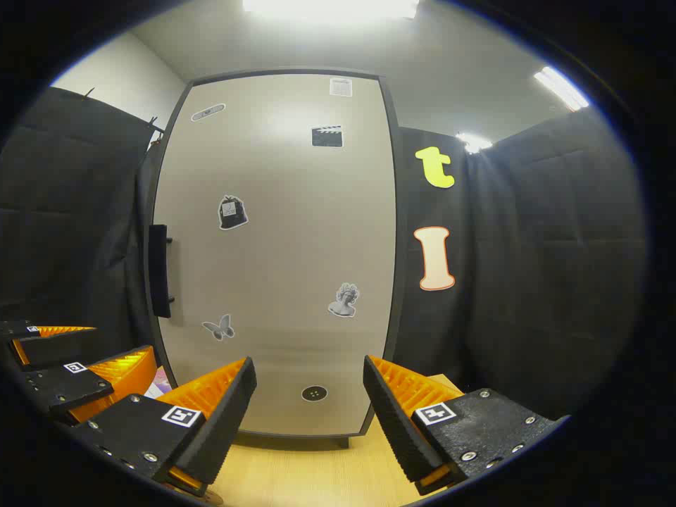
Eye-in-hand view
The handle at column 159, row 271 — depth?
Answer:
22.4 cm
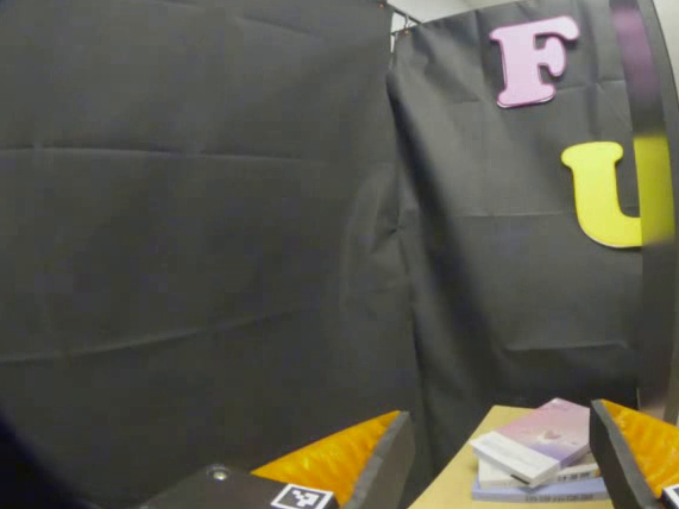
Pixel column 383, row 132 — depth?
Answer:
109.4 cm
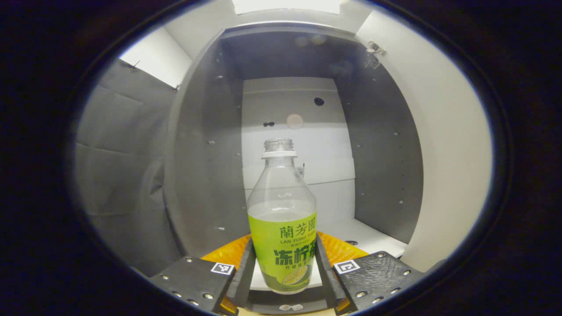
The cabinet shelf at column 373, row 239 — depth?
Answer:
24.4 cm
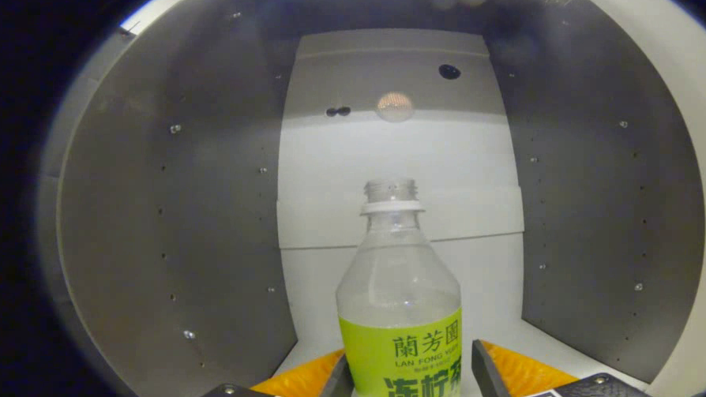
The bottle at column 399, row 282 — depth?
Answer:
10.6 cm
